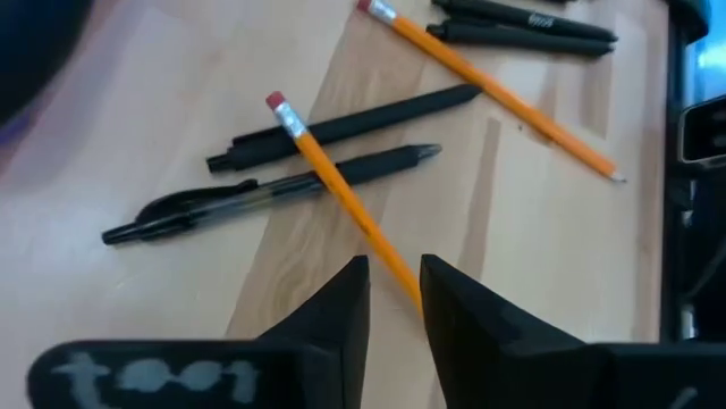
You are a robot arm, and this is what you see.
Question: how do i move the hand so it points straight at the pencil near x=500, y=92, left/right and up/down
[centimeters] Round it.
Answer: 6 centimeters to the right, 5 centimeters up

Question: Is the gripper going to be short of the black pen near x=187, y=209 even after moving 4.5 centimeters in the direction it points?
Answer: no

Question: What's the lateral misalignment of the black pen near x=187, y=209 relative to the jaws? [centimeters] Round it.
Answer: 8 centimeters to the left

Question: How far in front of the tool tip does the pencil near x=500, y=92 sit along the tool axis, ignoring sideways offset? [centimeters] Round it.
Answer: roughly 12 centimeters

